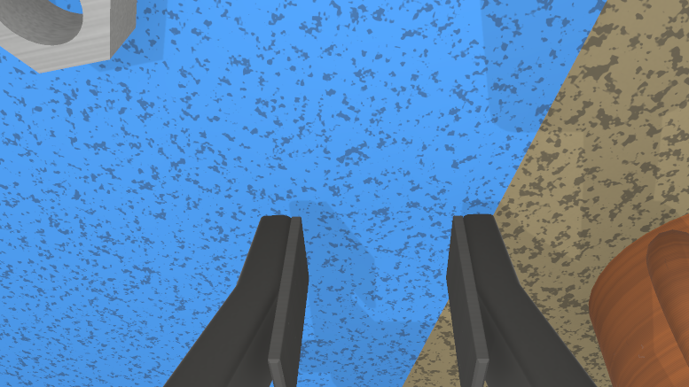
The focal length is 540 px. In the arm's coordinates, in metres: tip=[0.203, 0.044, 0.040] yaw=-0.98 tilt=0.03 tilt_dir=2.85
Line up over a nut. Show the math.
Nut: at (56, 27)
Going straight down, the gripper lands at: (378, 209)
Error right in the image ≈ -0.061 m
Error up in the image ≈ 0.054 m
Image right, in the arm's axes = (cos(yaw), sin(yaw)) = (cos(-0.98), sin(-0.98)) = (0.557, -0.830)
Image up, in the arm's axes = (-sin(yaw), cos(yaw)) = (0.830, 0.557)
Move = error right × image right + error up × image up = -0.061 × (0.557, -0.830) + 0.054 × (0.830, 0.557) = (0.011, 0.081) m
Target = tip + move = (0.203, 0.044) + (0.011, 0.081) = (0.214, 0.125) m
Length of the move = √(0.011² + 0.081²) = 0.082 m
Lined up before moving (within 0.02 m)? 0.082 ≥ 0.02, so no
